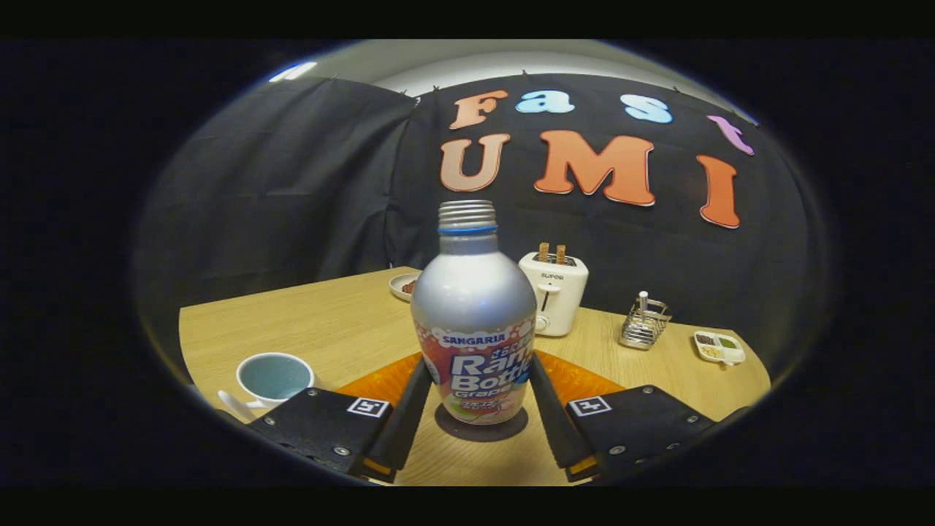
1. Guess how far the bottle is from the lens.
9.8cm
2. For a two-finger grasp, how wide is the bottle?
5.8cm
